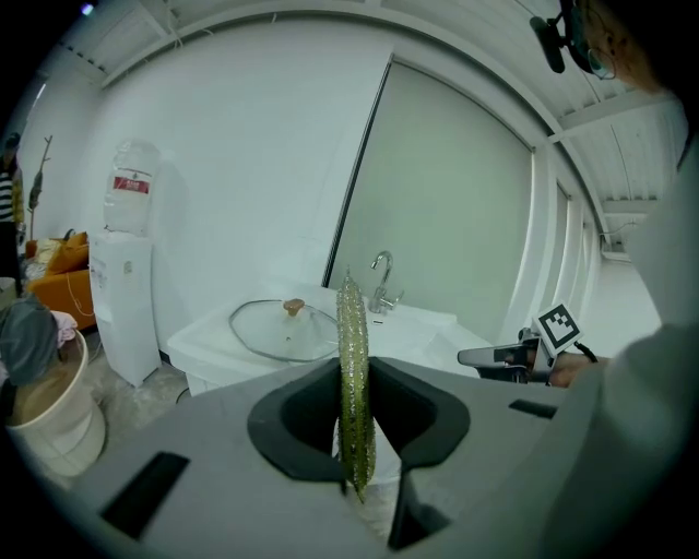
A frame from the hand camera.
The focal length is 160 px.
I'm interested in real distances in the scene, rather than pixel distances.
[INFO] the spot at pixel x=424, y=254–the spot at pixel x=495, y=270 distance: 65.8 centimeters
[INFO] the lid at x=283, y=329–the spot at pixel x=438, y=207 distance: 99.9 centimeters
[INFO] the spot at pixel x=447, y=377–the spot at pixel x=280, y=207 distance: 74.9 centimeters
